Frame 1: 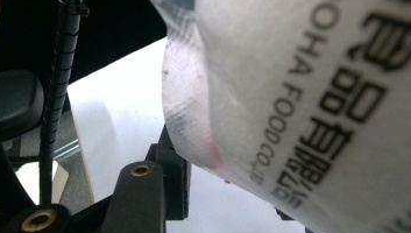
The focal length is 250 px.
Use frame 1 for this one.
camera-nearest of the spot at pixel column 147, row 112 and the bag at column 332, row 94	bag at column 332, row 94
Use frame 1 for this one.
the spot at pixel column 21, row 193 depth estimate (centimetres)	31
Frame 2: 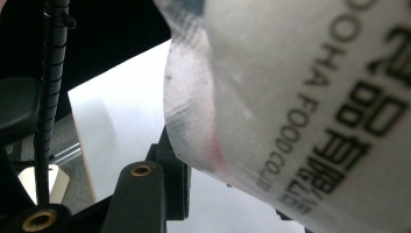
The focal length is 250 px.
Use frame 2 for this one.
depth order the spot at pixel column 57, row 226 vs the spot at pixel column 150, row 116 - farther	spot at pixel column 150, row 116
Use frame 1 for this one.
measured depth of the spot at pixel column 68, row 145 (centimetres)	121
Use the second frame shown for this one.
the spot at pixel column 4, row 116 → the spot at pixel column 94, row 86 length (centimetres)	15
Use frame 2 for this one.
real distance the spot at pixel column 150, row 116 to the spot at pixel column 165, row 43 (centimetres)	14
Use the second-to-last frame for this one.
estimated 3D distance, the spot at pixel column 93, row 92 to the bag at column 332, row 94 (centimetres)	35
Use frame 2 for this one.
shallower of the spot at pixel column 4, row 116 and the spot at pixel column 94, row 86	spot at pixel column 4, row 116
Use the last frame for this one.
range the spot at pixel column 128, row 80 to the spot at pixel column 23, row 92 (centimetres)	13
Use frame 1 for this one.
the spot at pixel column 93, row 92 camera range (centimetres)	35
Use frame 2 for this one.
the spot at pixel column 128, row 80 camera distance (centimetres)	36
